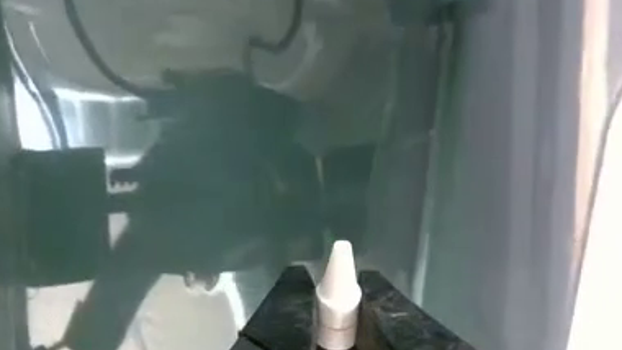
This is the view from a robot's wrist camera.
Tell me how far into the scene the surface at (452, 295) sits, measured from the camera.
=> approximately 14.6cm
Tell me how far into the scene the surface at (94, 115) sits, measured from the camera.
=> approximately 13.0cm
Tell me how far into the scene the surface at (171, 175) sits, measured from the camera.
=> approximately 13.5cm
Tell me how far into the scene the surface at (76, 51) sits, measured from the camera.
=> approximately 12.6cm
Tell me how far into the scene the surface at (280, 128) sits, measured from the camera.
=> approximately 13.9cm
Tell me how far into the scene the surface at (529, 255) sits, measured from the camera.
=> approximately 12.0cm
